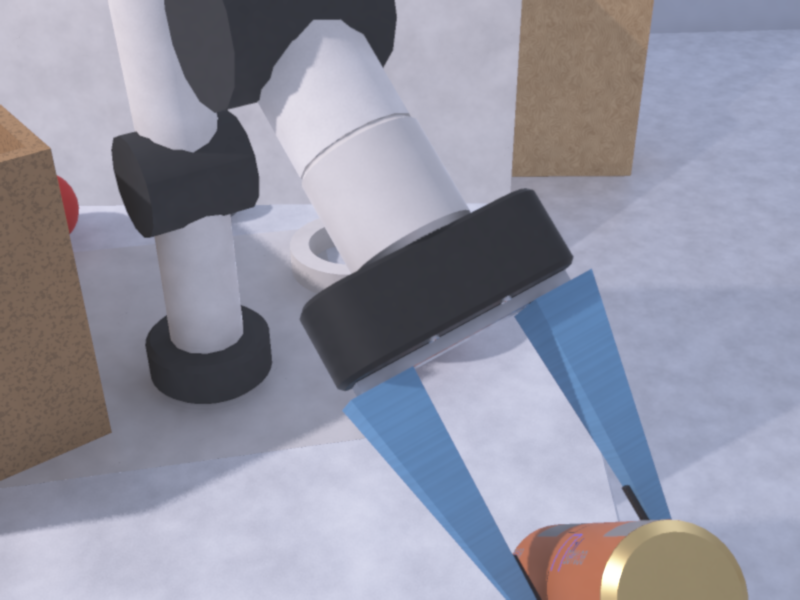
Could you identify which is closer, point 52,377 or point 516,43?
point 52,377

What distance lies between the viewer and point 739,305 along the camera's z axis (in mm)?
2530

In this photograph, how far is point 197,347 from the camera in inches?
28.91

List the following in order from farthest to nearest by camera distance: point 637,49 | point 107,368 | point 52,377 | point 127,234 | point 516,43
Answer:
point 637,49 > point 516,43 > point 127,234 > point 107,368 > point 52,377

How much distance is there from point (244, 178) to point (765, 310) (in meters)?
2.100

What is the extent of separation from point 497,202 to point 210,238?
1.080 feet

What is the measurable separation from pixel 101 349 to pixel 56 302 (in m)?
0.163

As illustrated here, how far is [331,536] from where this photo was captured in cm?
63.4

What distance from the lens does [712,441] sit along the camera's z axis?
2105 mm

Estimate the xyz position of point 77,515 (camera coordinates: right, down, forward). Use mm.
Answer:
(-208, 139, 650)

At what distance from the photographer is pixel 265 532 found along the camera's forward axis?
2.089 ft

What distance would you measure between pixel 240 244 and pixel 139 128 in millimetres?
292

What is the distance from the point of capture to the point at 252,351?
741 millimetres

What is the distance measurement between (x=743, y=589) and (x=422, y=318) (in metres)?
0.149

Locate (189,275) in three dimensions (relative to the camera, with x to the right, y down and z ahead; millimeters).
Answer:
(-146, -17, 700)

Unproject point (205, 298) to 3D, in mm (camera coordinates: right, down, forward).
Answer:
(-137, -1, 712)

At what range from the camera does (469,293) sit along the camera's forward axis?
39.6 cm

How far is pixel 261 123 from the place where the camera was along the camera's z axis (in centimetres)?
132.8

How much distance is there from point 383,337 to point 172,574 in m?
0.299

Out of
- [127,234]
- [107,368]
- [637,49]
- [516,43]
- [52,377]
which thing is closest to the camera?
[52,377]

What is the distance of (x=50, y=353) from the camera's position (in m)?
0.658

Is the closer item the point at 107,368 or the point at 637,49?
the point at 107,368
